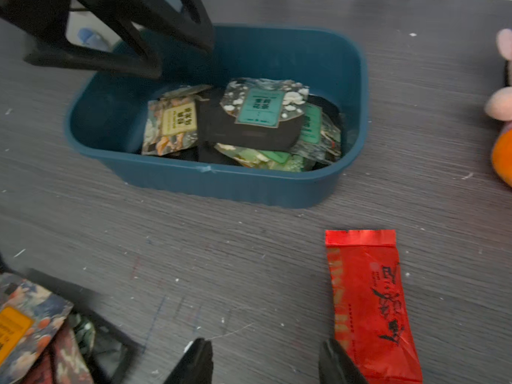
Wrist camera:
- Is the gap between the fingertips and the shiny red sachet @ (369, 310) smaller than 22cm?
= yes
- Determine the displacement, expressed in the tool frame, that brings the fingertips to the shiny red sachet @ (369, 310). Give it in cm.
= right 6.7 / down 4.9 / forward 6.3
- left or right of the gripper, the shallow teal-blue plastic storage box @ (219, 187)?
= left
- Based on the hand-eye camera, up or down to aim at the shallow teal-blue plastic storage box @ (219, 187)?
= up
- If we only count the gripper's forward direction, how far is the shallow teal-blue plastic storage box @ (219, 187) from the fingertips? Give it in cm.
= 12.3
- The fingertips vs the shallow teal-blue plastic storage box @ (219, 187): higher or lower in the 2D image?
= lower
